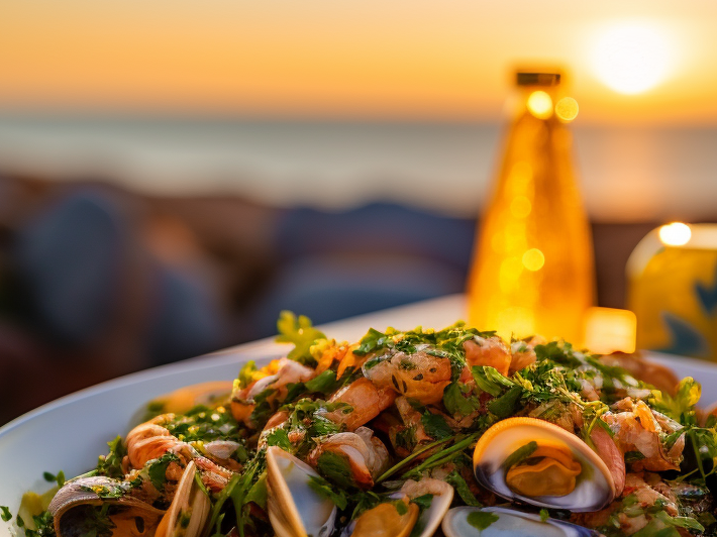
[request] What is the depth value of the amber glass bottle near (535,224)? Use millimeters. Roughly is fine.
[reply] 661
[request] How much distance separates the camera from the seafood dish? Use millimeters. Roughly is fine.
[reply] 363
